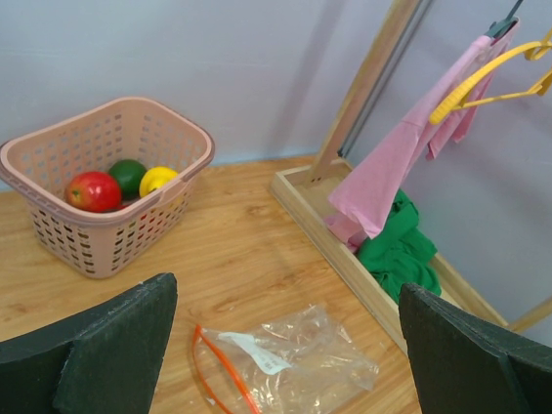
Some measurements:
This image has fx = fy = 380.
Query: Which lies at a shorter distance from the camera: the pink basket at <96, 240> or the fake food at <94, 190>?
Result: the pink basket
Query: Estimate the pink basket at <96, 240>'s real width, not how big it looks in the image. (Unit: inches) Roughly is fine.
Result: 12 in
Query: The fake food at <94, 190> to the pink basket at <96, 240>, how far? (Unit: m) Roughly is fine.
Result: 0.14 m
